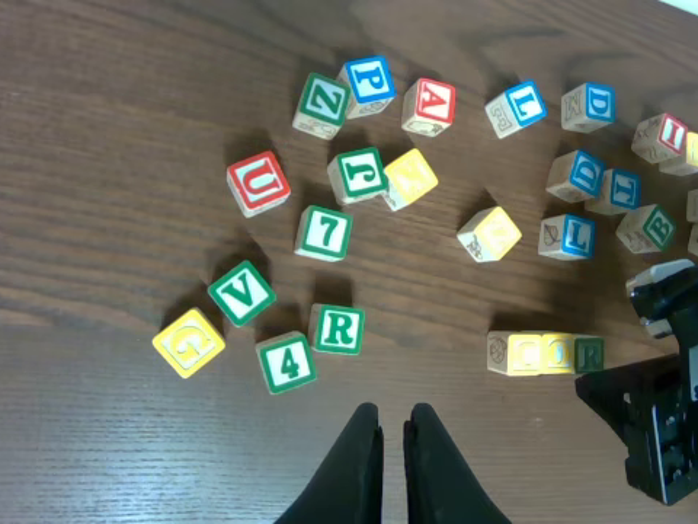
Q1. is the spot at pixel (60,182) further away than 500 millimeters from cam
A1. No.

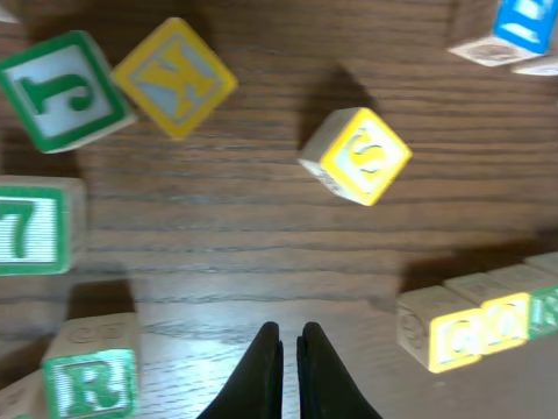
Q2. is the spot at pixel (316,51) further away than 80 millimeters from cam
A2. Yes.

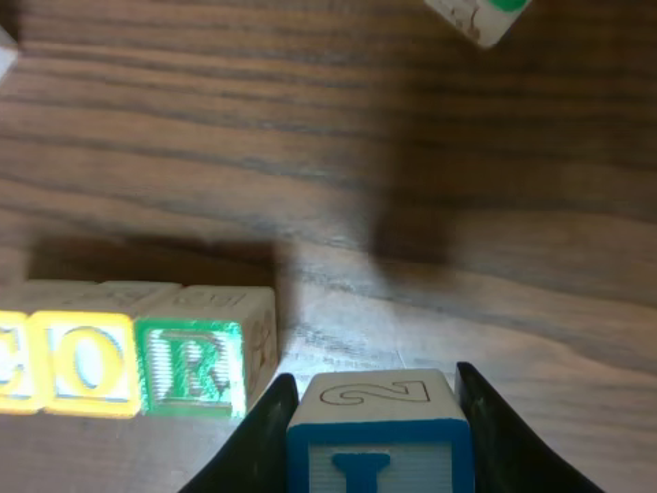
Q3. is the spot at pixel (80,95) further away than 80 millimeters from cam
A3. Yes.

